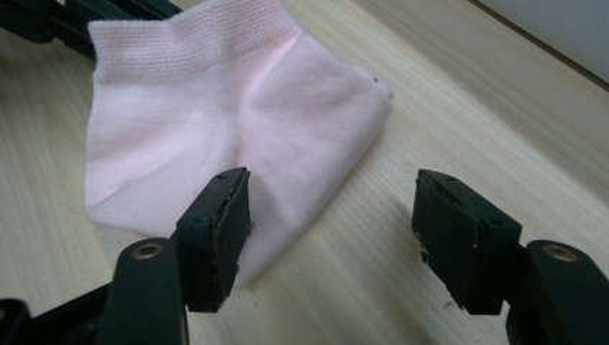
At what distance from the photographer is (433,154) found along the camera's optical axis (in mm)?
121

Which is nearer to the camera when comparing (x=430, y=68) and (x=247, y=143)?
(x=247, y=143)

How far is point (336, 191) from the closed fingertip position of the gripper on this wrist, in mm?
5

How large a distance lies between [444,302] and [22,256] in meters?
0.149

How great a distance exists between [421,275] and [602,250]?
60 mm

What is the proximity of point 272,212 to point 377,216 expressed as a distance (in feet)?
0.127

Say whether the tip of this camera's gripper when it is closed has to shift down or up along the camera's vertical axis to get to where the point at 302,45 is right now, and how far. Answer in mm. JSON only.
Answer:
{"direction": "up", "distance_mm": 46}

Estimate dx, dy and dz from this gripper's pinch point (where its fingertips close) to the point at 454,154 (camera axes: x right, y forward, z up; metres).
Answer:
(0.049, 0.008, 0.013)

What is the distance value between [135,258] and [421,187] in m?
0.072

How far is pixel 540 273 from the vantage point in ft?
0.183

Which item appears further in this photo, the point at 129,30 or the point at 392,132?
the point at 392,132

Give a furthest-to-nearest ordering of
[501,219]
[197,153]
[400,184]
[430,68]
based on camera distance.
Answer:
[430,68] > [400,184] > [197,153] > [501,219]

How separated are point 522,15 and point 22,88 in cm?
23.0

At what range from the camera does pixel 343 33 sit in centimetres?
14.9

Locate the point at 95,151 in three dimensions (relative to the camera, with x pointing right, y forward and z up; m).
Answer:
(-0.061, 0.091, 0.006)

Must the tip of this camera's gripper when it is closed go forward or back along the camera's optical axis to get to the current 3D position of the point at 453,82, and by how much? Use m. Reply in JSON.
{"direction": "forward", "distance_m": 0.021}

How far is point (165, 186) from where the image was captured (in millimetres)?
87

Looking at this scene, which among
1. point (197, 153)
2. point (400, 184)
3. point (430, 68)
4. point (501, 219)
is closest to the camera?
point (501, 219)

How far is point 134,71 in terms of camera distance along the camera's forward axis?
0.341ft

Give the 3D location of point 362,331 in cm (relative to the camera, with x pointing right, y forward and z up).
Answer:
(1.8, 9.8, -5.0)

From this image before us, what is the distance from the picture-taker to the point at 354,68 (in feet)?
0.312

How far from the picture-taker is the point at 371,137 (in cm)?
11.2

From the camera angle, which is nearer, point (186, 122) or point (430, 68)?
point (186, 122)

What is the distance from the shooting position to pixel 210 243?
0.061 m

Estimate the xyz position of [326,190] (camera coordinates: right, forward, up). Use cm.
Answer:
(0.8, 10.9, -0.6)

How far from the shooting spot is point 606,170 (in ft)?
0.374
